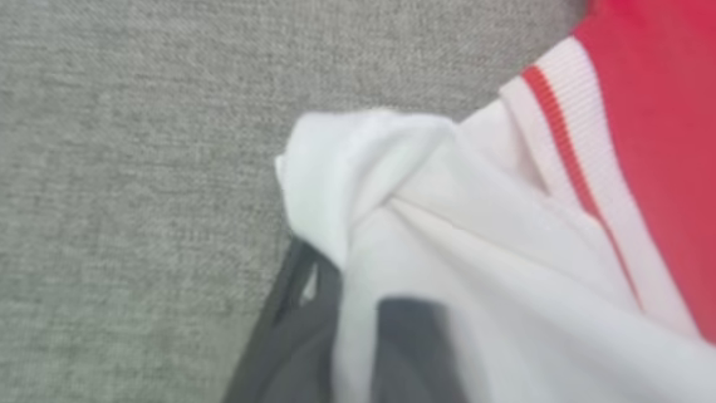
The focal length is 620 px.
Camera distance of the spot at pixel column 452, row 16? 5.3 inches
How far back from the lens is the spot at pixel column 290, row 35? 5.0 inches
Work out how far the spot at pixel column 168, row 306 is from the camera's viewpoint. 4.0 inches
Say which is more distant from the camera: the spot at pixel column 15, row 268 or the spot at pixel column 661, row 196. the spot at pixel column 661, row 196
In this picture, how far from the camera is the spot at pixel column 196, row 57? 4.8 inches
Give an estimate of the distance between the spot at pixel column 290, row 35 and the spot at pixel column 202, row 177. 1.5 inches
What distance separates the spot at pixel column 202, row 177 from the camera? 4.4 inches
